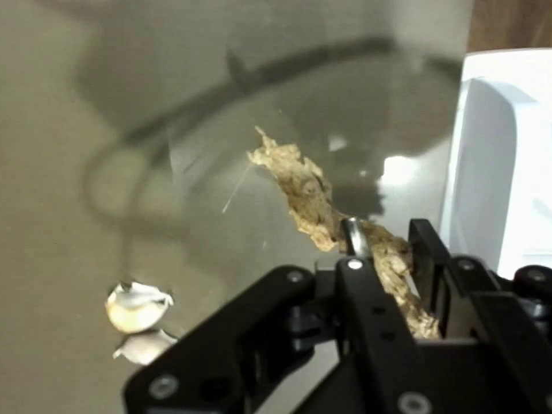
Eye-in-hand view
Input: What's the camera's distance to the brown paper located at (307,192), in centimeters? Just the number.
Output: 20.2
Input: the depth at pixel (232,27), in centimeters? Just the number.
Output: 19.9
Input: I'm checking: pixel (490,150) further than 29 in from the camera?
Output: no
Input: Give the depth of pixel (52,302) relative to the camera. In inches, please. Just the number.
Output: 10.8
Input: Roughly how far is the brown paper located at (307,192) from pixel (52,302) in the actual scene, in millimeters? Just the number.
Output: 182
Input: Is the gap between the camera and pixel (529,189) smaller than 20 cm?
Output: no
